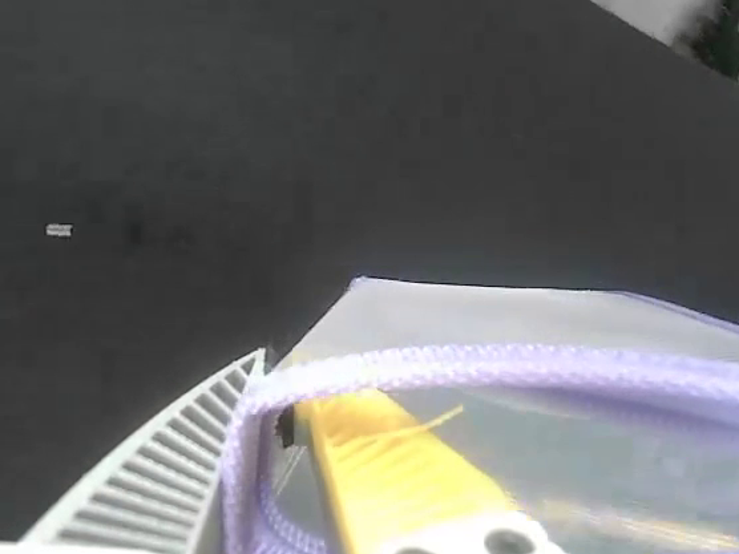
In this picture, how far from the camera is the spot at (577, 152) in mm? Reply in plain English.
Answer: 340 mm.
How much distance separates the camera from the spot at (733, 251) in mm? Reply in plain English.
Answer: It's 334 mm away.
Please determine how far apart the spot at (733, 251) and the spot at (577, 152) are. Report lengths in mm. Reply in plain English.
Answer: Around 100 mm, point to point.
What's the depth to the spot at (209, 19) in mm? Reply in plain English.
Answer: Looks like 333 mm.
